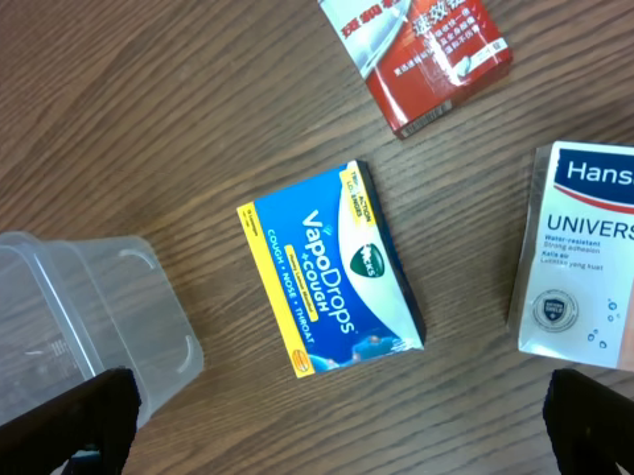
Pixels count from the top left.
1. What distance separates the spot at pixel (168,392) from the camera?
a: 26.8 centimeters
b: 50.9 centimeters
a
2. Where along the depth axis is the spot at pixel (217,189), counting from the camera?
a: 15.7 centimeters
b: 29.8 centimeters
b
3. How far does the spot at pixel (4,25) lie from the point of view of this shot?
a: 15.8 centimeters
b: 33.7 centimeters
b
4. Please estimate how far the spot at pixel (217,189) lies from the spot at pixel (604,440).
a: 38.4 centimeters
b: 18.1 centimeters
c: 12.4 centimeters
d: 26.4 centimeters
d
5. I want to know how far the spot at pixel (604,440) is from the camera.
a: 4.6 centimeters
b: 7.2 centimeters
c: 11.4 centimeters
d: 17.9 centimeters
b
